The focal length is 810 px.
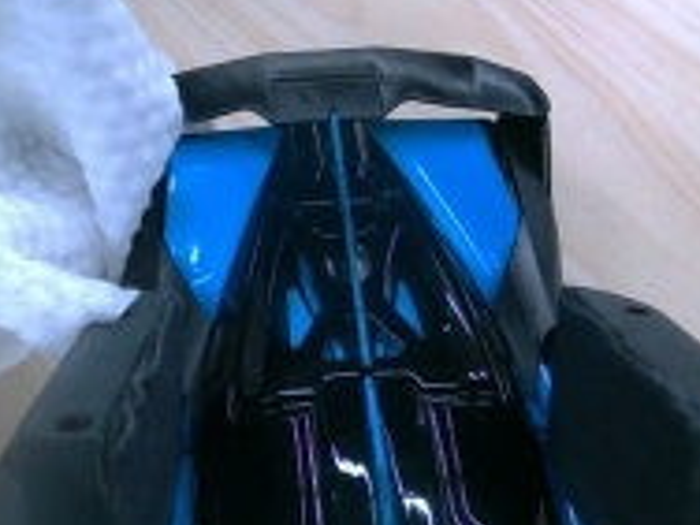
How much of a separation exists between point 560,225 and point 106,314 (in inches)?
3.65

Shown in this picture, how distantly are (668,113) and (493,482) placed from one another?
118mm

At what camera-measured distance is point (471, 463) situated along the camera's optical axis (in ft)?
0.268

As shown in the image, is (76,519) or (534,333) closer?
(76,519)

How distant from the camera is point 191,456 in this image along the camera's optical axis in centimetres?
8.6

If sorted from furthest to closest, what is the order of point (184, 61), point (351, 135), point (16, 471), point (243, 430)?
point (184, 61) > point (351, 135) > point (243, 430) > point (16, 471)

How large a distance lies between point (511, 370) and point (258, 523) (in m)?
0.033

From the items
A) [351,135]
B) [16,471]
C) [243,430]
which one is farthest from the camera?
[351,135]

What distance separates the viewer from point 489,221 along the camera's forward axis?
0.104m

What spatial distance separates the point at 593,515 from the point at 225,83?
76 millimetres

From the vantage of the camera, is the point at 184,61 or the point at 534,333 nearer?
the point at 534,333

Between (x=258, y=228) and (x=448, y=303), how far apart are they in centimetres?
2.6

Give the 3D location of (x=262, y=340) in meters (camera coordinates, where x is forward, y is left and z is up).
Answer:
(0.091, 0.010, -0.009)

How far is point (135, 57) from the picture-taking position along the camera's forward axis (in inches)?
4.69

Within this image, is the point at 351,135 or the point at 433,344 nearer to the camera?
the point at 433,344

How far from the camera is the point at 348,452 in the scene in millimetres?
80

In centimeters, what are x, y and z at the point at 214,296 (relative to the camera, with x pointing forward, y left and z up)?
(9.8, 1.7, -0.4)

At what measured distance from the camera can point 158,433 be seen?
0.257 feet

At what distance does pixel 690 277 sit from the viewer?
15.1cm

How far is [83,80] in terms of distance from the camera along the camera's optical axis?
0.116 m

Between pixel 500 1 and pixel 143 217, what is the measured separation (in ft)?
0.375

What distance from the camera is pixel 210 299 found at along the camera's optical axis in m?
0.098

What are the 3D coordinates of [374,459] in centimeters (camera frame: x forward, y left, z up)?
(7.9, -0.2, -1.9)
